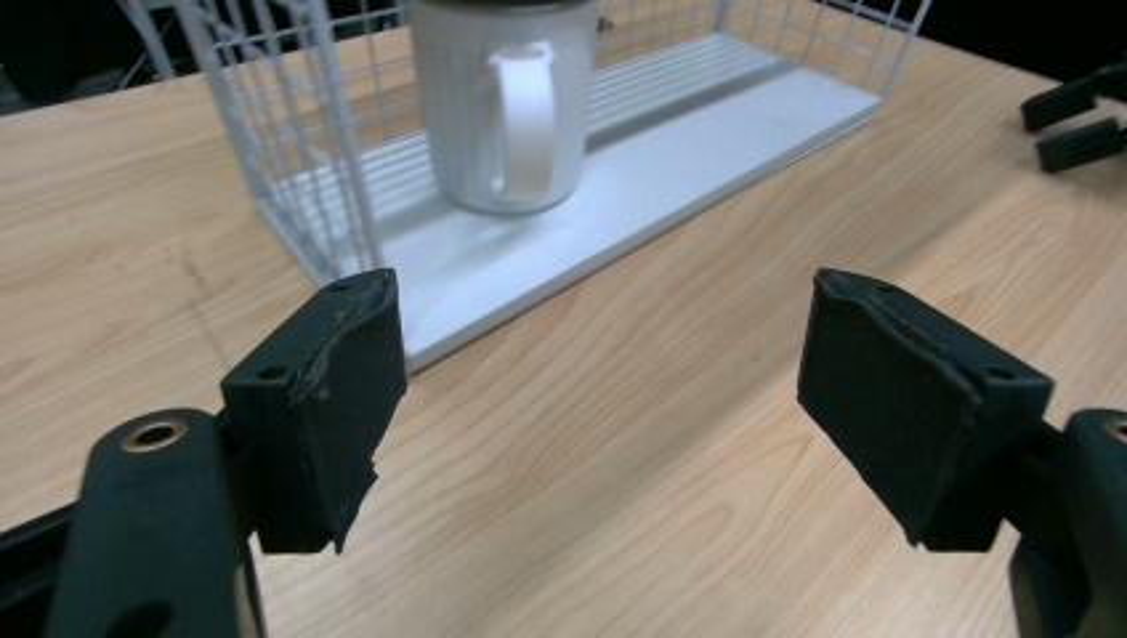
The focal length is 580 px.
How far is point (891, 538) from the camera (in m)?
0.20
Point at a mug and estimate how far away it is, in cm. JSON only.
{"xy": [503, 49], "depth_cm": 22.8}
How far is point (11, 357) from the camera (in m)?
0.24
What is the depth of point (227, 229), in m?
0.30
